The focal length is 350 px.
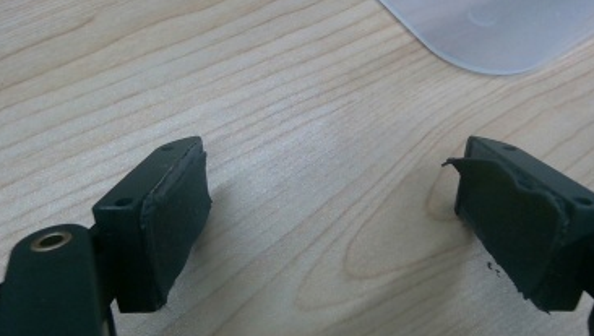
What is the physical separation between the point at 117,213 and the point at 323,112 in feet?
0.248

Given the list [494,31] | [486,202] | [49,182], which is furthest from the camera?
[494,31]

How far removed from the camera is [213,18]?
0.458ft

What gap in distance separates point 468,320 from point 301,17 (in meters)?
0.120

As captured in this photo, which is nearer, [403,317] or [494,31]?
[403,317]

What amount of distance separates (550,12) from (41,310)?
18.4cm

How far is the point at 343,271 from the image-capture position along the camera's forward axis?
0.100 meters

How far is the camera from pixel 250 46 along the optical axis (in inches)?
5.26

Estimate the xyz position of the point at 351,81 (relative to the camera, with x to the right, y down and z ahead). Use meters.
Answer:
(0.020, -0.031, 0.126)

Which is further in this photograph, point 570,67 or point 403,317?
point 570,67

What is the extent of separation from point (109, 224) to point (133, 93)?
7.5 centimetres

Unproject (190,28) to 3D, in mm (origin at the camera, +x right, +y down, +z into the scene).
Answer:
(-41, -54, 138)

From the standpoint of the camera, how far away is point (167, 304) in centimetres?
9.8

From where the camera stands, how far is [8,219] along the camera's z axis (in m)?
0.108

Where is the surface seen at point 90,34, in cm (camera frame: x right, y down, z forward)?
(-7.9, -5.1, 13.7)

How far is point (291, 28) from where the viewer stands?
0.137 m

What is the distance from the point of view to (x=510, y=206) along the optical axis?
7.4 cm

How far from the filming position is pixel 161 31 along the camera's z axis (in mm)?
137

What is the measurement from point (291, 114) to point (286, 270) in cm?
5.2

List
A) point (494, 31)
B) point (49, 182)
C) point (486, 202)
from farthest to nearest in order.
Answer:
point (494, 31), point (49, 182), point (486, 202)

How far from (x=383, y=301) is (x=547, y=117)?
0.286 feet

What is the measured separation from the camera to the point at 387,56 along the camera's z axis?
131 mm
